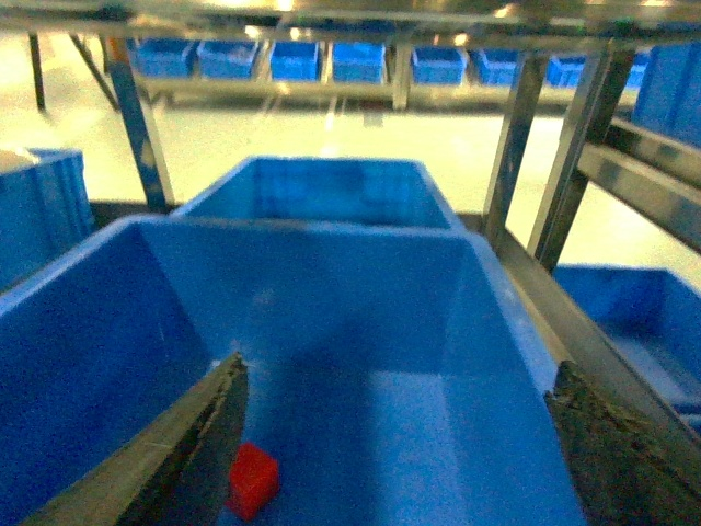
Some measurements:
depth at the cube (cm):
32
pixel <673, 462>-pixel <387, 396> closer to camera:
pixel <673, 462>
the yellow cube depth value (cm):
not visible
